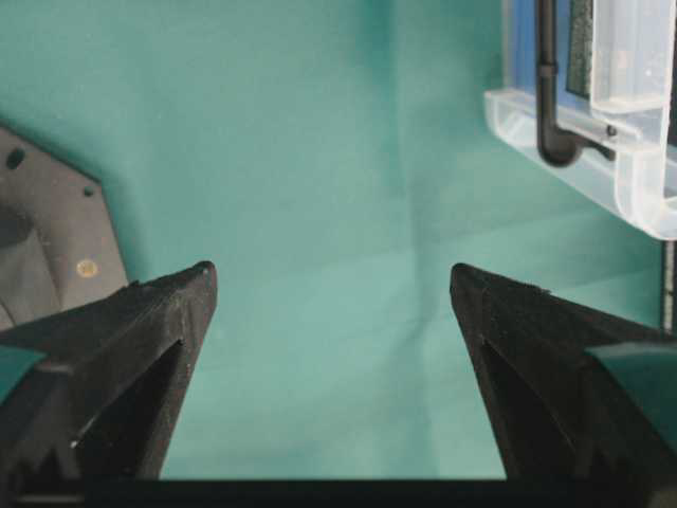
Estimate how far the point at (441, 417) lies from the point at (472, 397) in the physical scene. [mm]
About 28mm
Estimate how far the point at (166, 37) lies from the point at (673, 85) in the physical scene. [mm]
About 261mm
Can you see whether the point at (127, 321) or the point at (261, 416) is farther from the camera?
The point at (261, 416)
the point at (224, 187) further from lens than the point at (472, 397)
Write 1 for yes and 0 for no.
0
i need the depth for the point at (441, 417)
[mm]
About 511mm
